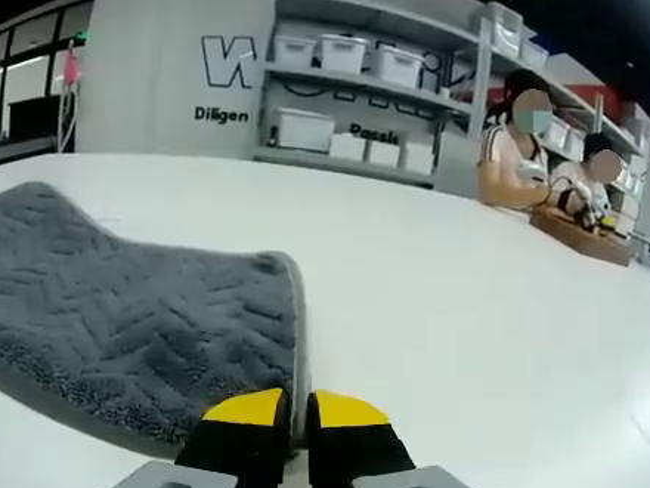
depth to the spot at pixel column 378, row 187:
82.0 centimetres.
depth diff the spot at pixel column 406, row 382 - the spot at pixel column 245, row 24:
-192.3 centimetres.
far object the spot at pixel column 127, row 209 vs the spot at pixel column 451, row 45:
The spot at pixel column 451, row 45.
